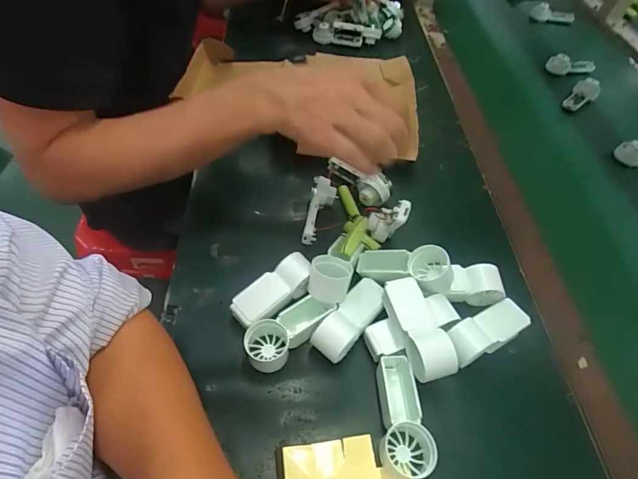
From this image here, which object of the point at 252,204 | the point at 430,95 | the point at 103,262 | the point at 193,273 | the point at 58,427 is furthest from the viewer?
the point at 430,95

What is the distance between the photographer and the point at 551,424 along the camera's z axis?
36.7 centimetres

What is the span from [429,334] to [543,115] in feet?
1.75

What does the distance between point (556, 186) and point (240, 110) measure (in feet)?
1.74

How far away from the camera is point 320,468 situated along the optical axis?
330mm

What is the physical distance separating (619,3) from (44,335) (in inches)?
49.16

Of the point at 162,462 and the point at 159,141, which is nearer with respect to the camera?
the point at 162,462

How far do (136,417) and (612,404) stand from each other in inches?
15.99

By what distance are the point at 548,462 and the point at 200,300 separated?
1.156 ft

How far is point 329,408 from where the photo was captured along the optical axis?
0.36 m

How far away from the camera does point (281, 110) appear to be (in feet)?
1.16

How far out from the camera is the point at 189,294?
1.363ft

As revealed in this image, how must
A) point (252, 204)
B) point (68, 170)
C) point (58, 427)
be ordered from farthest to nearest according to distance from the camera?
point (252, 204) > point (68, 170) > point (58, 427)

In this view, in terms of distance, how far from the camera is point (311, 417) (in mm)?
354

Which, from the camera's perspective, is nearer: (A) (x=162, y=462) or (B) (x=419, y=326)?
(A) (x=162, y=462)

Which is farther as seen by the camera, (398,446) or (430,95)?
(430,95)

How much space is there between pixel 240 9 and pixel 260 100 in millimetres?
494

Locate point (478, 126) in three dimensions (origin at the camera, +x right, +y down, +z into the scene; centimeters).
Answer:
(26.5, -19.0, 65.3)

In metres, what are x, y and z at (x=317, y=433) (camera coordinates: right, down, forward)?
(-0.002, 0.169, 0.348)

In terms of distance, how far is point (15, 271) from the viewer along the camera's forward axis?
0.737 ft

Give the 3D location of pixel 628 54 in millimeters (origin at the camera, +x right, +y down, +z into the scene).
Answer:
(667, -402, 849)

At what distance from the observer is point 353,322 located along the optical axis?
379mm

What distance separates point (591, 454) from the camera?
0.35 meters
